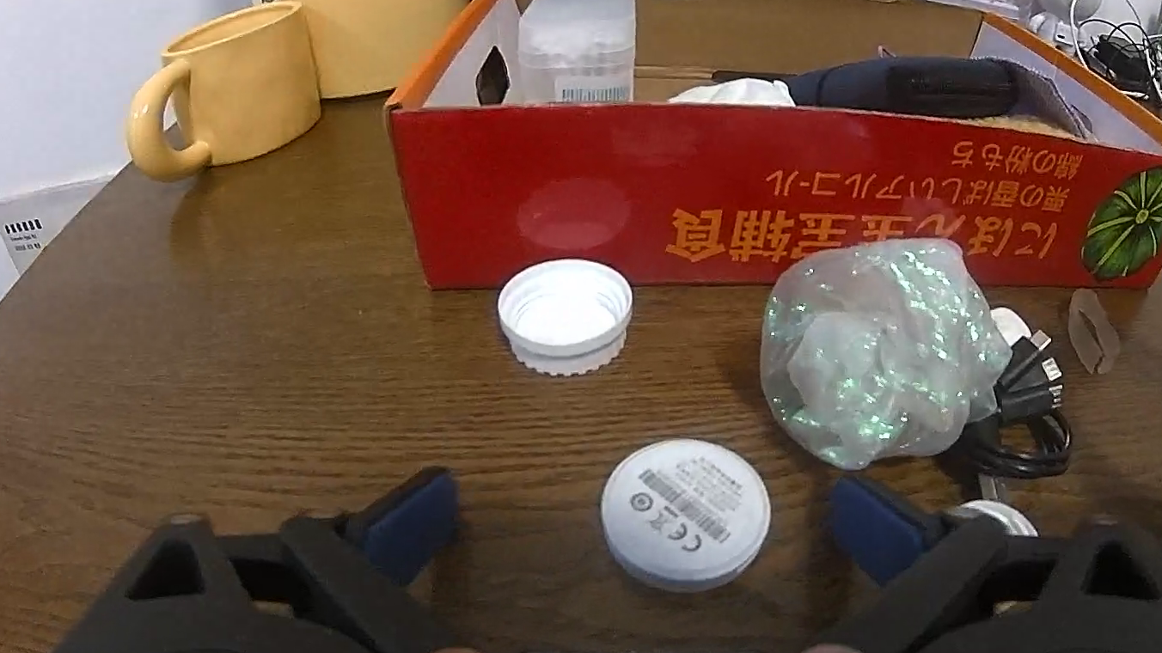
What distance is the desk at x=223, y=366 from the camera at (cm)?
19.1

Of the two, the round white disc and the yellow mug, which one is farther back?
yellow mug

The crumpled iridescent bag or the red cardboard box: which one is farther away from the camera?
red cardboard box

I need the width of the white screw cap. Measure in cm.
4.0

